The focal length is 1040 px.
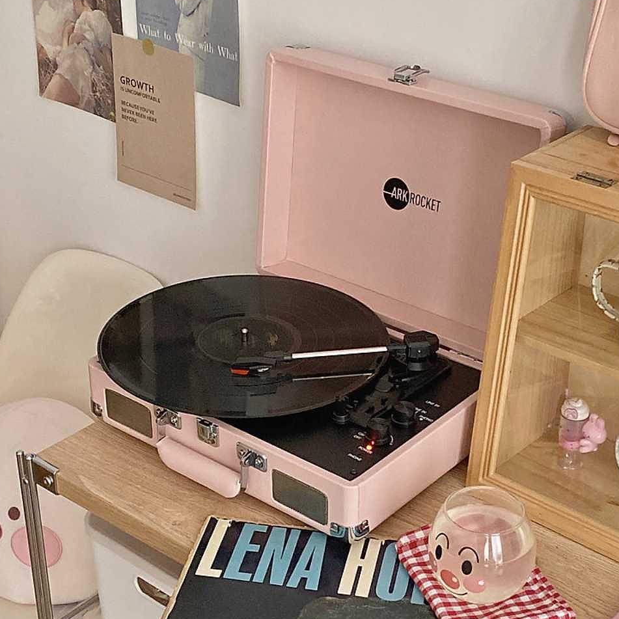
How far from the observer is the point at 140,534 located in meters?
1.19

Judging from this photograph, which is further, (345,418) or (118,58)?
(118,58)

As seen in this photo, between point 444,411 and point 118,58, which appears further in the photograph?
point 118,58

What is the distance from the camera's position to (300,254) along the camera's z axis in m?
1.55

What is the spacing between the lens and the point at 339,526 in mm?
1108

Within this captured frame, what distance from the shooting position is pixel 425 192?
1381 mm

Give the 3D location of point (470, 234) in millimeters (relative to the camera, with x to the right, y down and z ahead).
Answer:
(210, -98, 1354)

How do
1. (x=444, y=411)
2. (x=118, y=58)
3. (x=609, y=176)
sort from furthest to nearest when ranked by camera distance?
(x=118, y=58)
(x=444, y=411)
(x=609, y=176)

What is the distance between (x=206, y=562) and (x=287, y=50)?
0.69 meters

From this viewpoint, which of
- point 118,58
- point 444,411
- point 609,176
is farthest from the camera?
point 118,58

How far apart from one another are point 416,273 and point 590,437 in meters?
0.35

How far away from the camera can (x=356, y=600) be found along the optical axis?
106 centimetres

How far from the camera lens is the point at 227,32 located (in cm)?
154

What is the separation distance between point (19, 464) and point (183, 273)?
0.57 metres

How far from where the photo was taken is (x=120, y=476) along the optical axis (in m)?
1.26

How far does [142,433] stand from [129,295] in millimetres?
611

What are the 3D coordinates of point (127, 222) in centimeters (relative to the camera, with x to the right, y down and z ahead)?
(-33, -16, 186)

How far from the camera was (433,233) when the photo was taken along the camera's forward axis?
140 cm

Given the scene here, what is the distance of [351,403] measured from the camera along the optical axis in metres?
1.22

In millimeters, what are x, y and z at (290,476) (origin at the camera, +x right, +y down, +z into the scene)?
(-21, 182, 1132)

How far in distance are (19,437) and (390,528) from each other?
80cm

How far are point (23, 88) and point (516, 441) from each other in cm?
119

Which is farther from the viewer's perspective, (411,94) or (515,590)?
(411,94)
